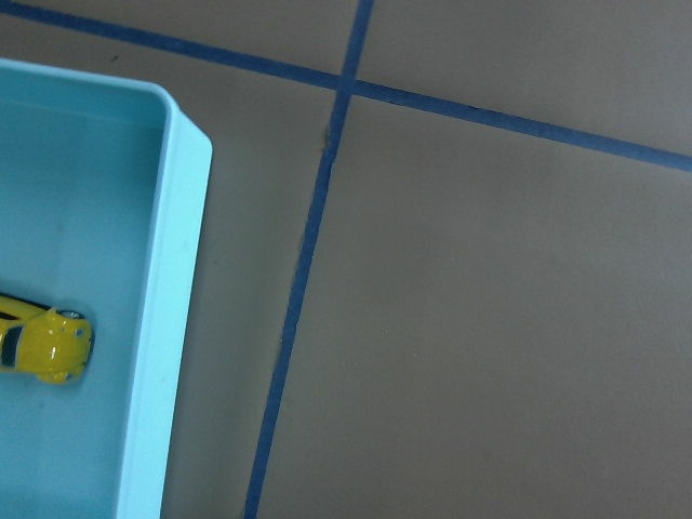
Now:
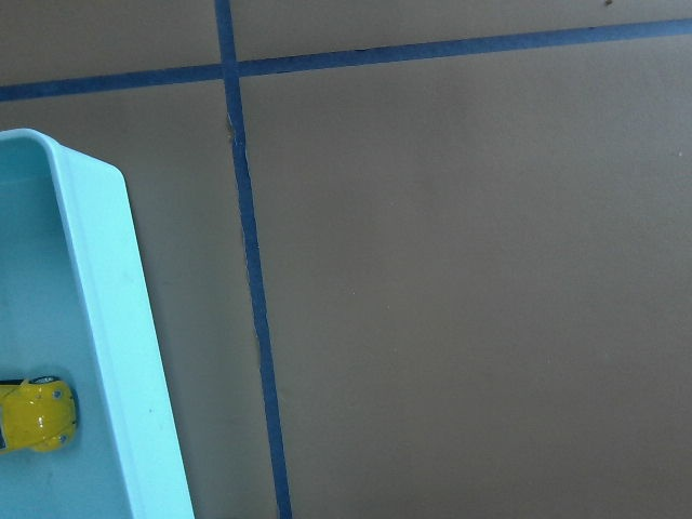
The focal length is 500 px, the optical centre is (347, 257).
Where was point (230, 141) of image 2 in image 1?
[322, 150]
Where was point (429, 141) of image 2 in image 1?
[509, 213]
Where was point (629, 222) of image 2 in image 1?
[673, 354]
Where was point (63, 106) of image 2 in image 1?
[179, 66]
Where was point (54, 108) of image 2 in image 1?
[170, 65]
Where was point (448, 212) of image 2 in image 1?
[503, 285]
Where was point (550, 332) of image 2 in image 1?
[562, 433]
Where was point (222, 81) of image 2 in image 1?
[334, 92]
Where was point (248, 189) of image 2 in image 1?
[322, 200]
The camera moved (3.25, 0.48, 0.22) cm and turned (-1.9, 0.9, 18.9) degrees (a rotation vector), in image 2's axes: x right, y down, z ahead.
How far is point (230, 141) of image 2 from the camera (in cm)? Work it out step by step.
In image 1: (322, 150)
Lens distortion: small
Corrected for the turn = (322, 150) rotated by (1.9, -0.9, -18.9) degrees = (278, 148)
Shift in x = 278 − 230 = 48 px
Pixels from centre = 278 − 347 = -69 px
Depth = (focal length × move right − pixels from centre × move ahead) / shift = (500 × 3.25 − (-69) × 0.22) / 48 = (1625 − (-15.18)) / 48 = 1640.18 / 48 = 34.2 cm
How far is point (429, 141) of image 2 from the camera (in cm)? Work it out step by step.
In image 1: (509, 213)
Lens distortion: small
Corrected for the turn = (509, 213) rotated by (1.9, -0.9, -18.9) degrees = (476, 148)
Shift in x = 476 − 429 = 47 px
Pixels from centre = 476 − 347 = 129 px
Depth = (focal length × move right − pixels from centre × move ahead) / shift = (500 × 3.25 − 129 × 0.22) / 47 = (1625 − 28.38) / 47 = 1596.62 / 47 = 34.0 cm
